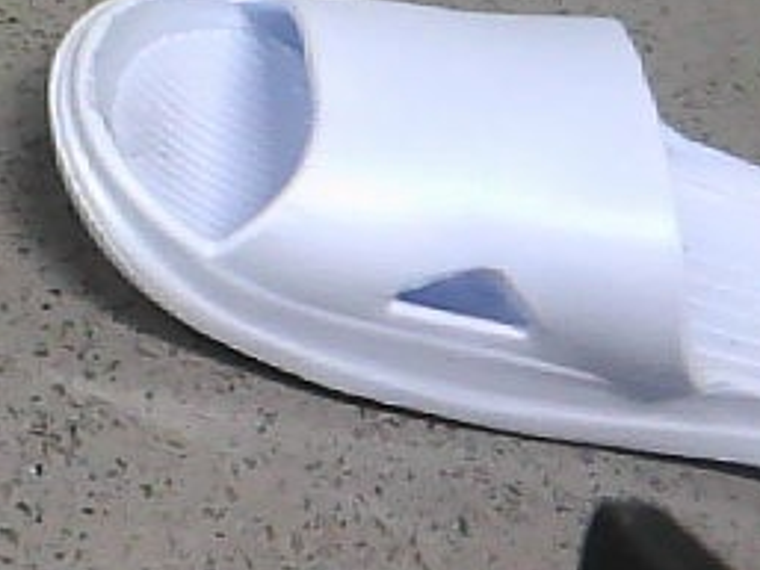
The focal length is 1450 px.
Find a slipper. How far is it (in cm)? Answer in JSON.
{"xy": [433, 211], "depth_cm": 28.0}
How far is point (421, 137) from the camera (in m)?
0.287
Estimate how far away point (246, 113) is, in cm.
30.9
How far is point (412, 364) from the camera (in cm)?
29.4
